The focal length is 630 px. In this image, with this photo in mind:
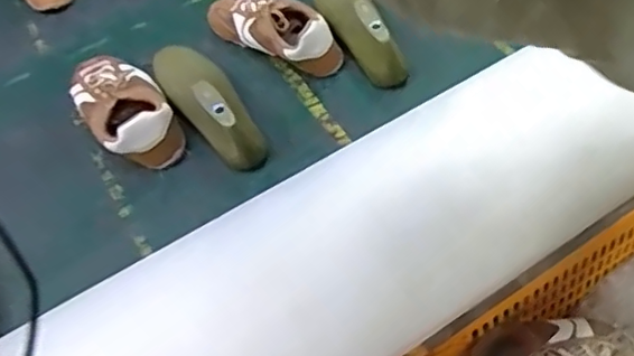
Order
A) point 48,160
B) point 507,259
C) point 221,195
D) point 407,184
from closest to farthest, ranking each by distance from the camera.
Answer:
1. point 507,259
2. point 407,184
3. point 221,195
4. point 48,160

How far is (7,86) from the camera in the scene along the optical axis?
99.1 cm

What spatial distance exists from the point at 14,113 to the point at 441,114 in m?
0.589

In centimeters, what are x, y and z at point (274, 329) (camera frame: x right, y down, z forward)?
(-3.7, 15.0, 64.6)

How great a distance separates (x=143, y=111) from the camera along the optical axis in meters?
0.816

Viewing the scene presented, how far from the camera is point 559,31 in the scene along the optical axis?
49.4cm

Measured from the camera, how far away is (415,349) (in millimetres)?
622

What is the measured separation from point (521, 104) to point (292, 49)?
1.025ft

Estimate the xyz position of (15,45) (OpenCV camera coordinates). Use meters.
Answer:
(-0.412, -0.188, 1.040)

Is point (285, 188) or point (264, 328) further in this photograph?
point (285, 188)

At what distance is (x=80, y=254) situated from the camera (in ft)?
2.598

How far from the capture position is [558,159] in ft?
2.122

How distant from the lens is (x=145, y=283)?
69.6 cm

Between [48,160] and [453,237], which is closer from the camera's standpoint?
[453,237]

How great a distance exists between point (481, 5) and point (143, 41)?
688mm

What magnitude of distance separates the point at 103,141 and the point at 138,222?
0.110 m

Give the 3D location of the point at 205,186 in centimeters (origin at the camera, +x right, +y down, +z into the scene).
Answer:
(-12.5, 1.1, 81.3)

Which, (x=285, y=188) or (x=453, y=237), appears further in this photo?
(x=285, y=188)

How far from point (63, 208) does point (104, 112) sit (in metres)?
0.124

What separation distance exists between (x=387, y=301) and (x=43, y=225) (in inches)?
16.99

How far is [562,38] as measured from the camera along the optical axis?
504mm

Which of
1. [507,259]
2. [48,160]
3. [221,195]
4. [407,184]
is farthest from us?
[48,160]

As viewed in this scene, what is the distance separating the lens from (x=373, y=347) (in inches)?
24.05
